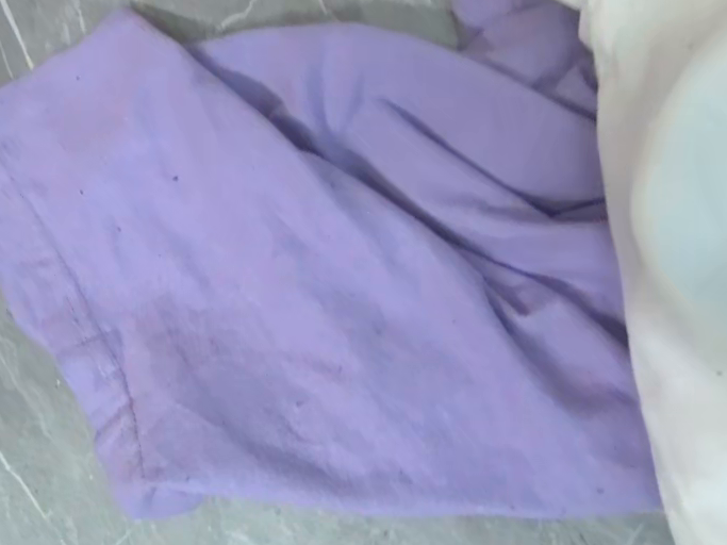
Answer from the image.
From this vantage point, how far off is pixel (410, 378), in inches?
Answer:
approximately 10.8 in
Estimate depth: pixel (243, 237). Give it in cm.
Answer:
approximately 30.0 cm
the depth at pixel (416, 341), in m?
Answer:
approximately 0.277 m
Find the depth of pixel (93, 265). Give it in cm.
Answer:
approximately 31.6 cm
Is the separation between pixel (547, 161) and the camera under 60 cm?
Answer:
yep
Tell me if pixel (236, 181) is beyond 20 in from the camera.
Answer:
nope
